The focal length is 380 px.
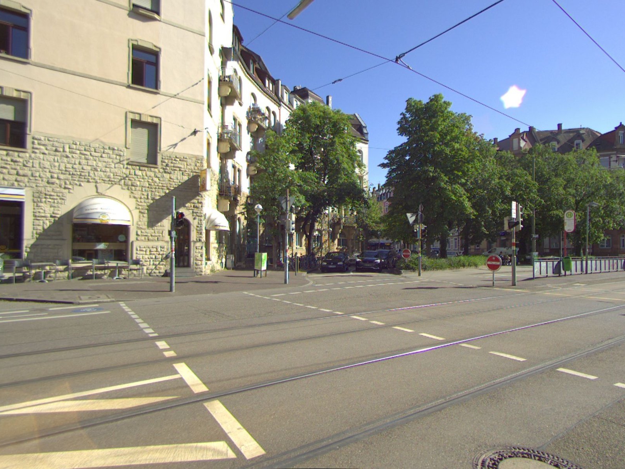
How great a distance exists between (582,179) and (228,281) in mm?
42788

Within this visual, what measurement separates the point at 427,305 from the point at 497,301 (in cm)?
213

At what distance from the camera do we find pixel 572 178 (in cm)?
4170

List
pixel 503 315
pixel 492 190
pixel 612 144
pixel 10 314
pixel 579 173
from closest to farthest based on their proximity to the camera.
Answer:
pixel 503 315 → pixel 10 314 → pixel 492 190 → pixel 579 173 → pixel 612 144

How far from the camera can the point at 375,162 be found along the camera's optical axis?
29903mm

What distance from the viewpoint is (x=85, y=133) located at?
17.0 metres

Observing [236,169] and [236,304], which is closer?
[236,304]

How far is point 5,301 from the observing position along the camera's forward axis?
1109 centimetres

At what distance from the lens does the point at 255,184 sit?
29199 millimetres

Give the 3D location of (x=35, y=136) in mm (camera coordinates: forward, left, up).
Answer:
(15942, 11285, 3840)

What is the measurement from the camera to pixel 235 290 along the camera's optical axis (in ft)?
45.5

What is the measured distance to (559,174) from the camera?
37206mm

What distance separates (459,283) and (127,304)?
11.8 metres

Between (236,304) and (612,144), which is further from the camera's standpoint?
(612,144)

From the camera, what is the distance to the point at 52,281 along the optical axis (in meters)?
14.2

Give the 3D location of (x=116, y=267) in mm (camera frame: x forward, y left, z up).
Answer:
(17518, 8829, -1423)

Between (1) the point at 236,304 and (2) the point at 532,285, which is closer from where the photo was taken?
(1) the point at 236,304

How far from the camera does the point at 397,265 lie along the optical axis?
2583cm

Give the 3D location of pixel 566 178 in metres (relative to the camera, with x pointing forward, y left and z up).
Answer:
(40.32, -26.91, 5.68)

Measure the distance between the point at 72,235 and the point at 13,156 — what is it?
142 inches

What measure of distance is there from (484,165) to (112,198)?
2943 cm

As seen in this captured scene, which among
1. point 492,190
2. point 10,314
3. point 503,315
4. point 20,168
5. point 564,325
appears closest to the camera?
point 564,325

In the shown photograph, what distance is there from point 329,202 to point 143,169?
73.8 ft
